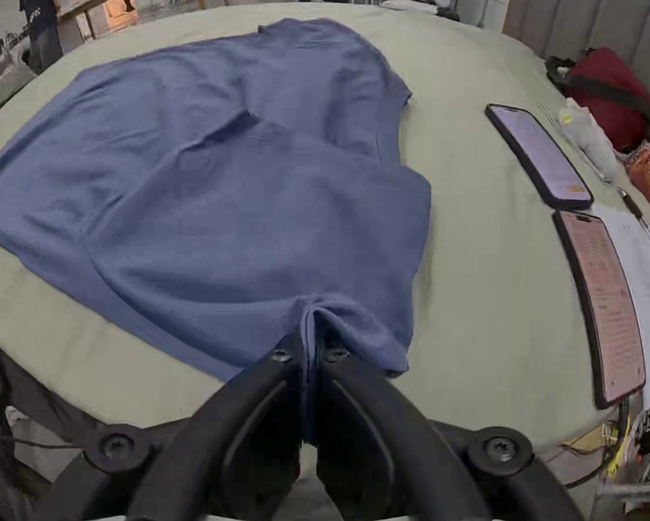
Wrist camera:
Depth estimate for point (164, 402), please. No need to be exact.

0.11m

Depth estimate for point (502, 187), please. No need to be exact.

0.19m

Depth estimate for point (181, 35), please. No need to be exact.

0.42m

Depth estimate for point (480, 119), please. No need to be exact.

0.24m

